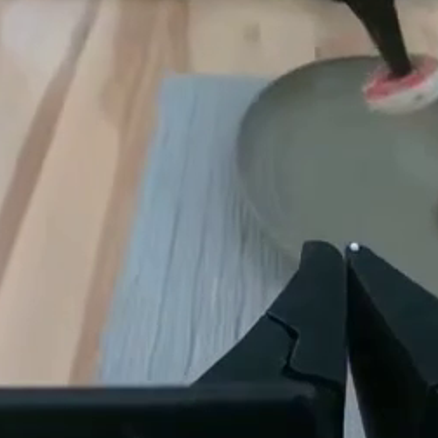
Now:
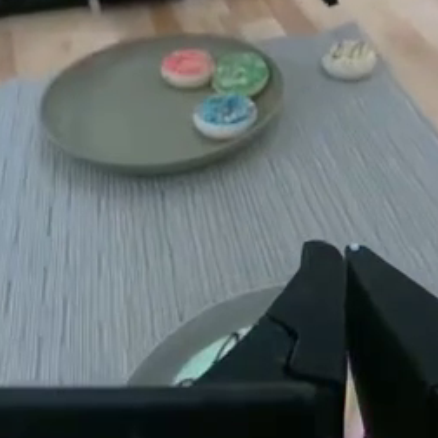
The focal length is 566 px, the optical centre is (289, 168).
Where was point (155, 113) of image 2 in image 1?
[378, 178]
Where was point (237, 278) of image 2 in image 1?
out of view
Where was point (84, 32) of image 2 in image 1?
[275, 15]
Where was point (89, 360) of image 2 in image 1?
out of view
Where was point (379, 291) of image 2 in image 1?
on the gripper
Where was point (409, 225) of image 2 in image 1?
out of view
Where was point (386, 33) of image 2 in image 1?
out of view
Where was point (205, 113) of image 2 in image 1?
out of view
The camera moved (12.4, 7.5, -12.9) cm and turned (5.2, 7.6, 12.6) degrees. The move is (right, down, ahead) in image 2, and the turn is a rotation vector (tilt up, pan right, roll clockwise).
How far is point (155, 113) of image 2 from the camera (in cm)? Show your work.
Match in image 1: (378, 178)
Lens distortion: small
Corrected for the turn = (378, 178) rotated by (-5.2, -7.6, -12.6) degrees = (309, 217)
Shift in x = 309 - 155 = 154 px
Pixels from centre = 309 - 289 = 20 px
Depth = (focal length * move right - pixels from centre * move ahead) / shift = (566 * 12.4 - 20 * (-12.9)) / 154 = (7018.4 - (-258)) / 154 = 7276.4 / 154 = 47.2 cm
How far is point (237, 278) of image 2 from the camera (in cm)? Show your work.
Match in image 1: out of view, so can't triangulate
Depth ≈ 34.0 cm
